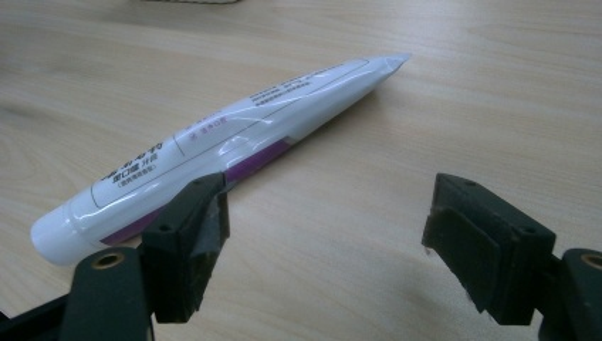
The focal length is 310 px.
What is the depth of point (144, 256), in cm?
6.8
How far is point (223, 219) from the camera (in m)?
0.10
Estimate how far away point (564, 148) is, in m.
0.14
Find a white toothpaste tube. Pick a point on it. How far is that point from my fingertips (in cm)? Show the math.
Where the fingertips would meet: pixel (324, 194), depth: about 11.2 cm
White toothpaste tube: pixel (244, 134), depth: about 15.2 cm
Ahead = object depth - fingertip depth = 15.2 - 11.2 = 4.0 cm
Right of the fingertips: about -3.6 cm
Down from the fingertips: about -2.7 cm
Distance = sqrt(ahead^2 + right^2 + down^2) = sqrt(4.0^2 + (-3.6)^2 + (-2.7)^2) = 6.0 cm
